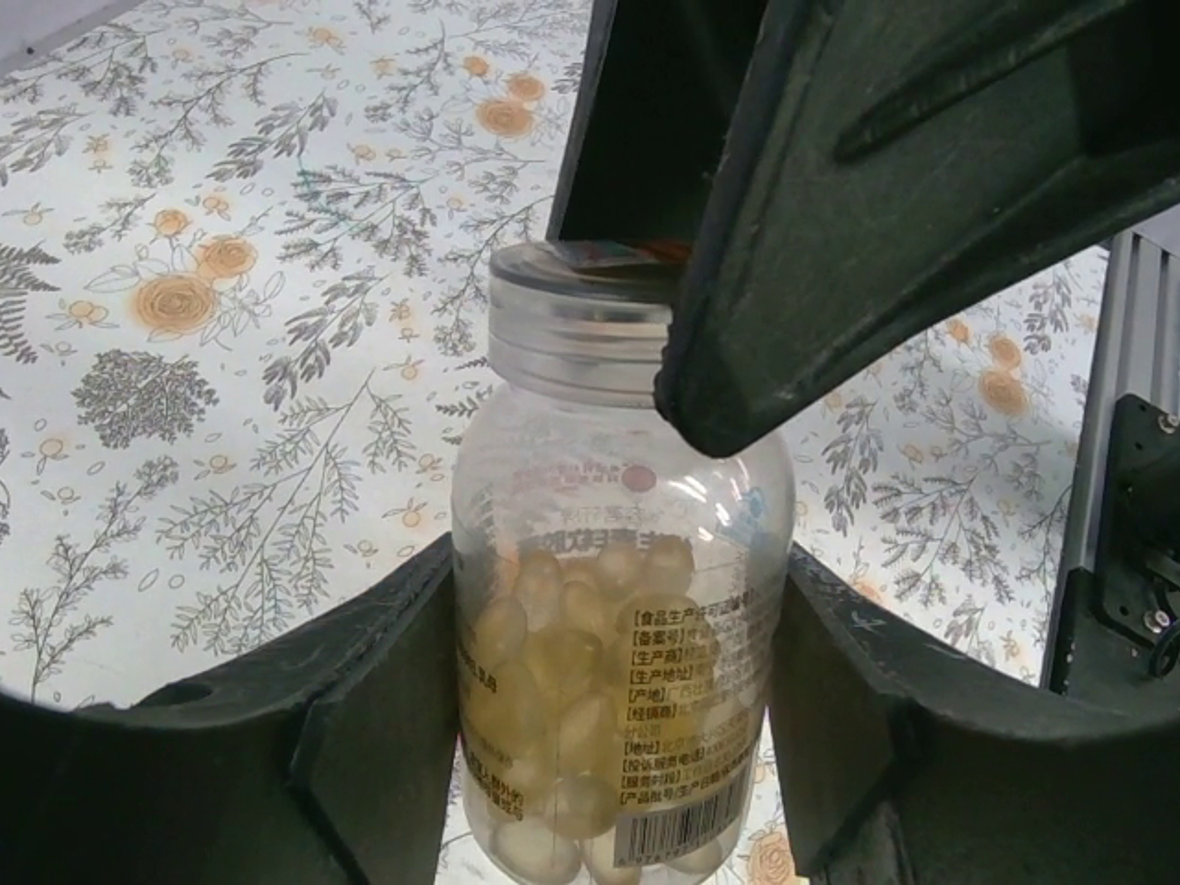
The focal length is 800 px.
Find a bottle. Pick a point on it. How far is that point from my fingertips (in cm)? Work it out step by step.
Where the fingertips would meet: pixel (615, 551), depth ≈ 14.9 cm
Bottle: pixel (620, 533), depth ≈ 10.1 cm
Forward = object depth - fingertip depth = 10.1 - 14.9 = -4.8 cm
Right of the fingertips ≈ 0.1 cm
Down from the fingertips ≈ -0.8 cm
Straight-line distance = √(forward² + right² + down²) = √((-4.8)² + 0.1² + (-0.8)²) = 4.9 cm
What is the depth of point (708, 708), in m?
0.108
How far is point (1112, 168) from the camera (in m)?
0.090
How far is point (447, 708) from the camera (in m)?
0.120
